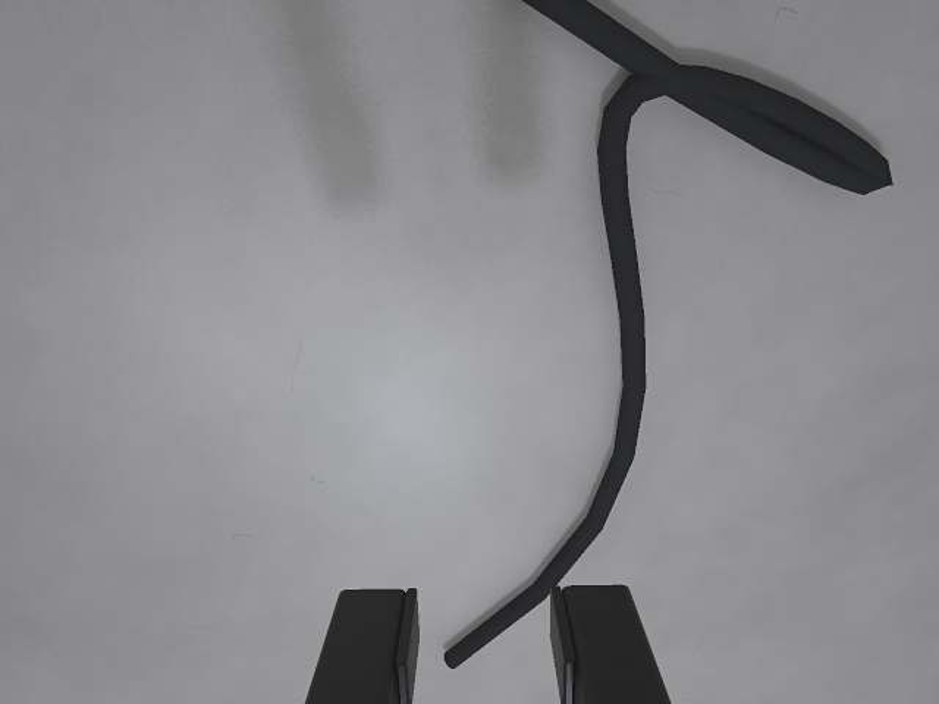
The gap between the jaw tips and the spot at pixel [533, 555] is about 10.3 centimetres.
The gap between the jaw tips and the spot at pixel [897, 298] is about 14.6 centimetres.
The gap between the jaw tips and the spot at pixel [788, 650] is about 20.8 centimetres.
